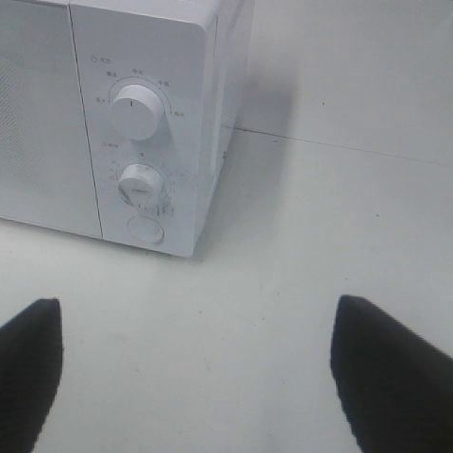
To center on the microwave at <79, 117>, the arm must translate left.
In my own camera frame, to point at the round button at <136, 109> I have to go up.
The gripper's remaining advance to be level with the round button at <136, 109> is 23.5 centimeters.
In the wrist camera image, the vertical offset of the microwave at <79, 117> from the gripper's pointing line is 0.7 centimeters up.
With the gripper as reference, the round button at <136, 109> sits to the left.
